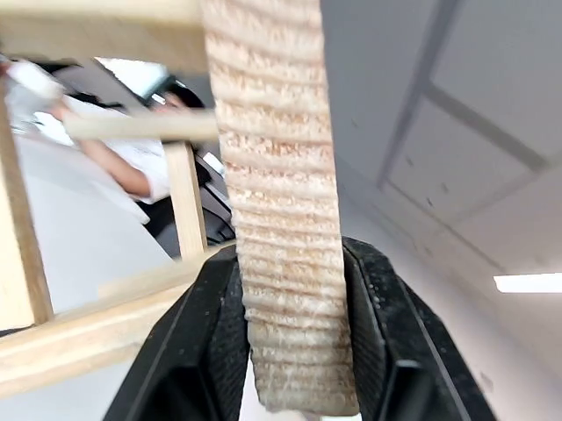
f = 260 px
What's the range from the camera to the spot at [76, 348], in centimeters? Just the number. 9
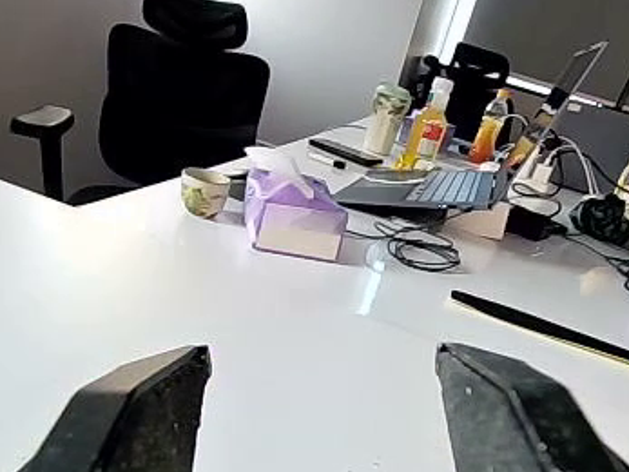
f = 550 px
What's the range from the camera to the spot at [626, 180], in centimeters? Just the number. 124
